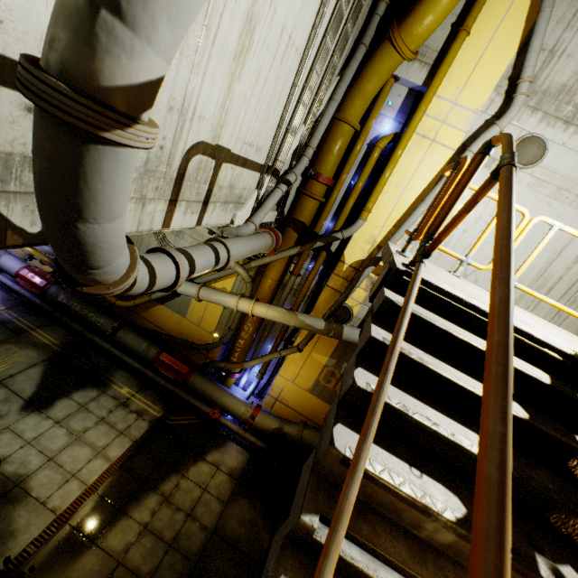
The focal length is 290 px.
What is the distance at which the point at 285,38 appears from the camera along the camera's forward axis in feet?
15.0

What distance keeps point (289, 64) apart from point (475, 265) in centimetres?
469

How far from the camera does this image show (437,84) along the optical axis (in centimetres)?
715

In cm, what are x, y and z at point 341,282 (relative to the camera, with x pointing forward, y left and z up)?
(948, -173, 22)

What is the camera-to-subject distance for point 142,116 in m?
1.61

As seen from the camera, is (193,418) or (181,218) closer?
(181,218)

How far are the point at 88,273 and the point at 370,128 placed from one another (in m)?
8.39

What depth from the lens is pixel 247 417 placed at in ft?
34.2

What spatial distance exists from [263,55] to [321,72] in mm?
2402

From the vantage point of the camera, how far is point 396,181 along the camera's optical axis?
829cm

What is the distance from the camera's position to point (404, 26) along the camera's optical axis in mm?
6621

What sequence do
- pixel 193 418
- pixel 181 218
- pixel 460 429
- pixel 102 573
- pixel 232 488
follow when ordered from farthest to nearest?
pixel 193 418
pixel 232 488
pixel 102 573
pixel 181 218
pixel 460 429

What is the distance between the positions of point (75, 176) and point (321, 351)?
9481 millimetres

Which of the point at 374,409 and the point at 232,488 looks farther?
the point at 232,488

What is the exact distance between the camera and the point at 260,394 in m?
12.0

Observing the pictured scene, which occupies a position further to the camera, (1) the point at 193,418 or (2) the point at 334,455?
(1) the point at 193,418

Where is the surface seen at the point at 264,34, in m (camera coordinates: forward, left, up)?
(4.05, 0.35, 3.57)

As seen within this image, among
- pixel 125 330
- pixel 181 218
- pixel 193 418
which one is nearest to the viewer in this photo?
pixel 181 218

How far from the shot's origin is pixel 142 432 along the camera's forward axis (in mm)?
8969

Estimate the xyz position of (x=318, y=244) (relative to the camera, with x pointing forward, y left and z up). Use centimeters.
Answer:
(896, -91, 139)

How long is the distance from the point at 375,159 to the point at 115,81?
818cm

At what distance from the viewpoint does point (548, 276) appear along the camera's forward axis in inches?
310

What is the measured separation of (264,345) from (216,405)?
2.77 metres
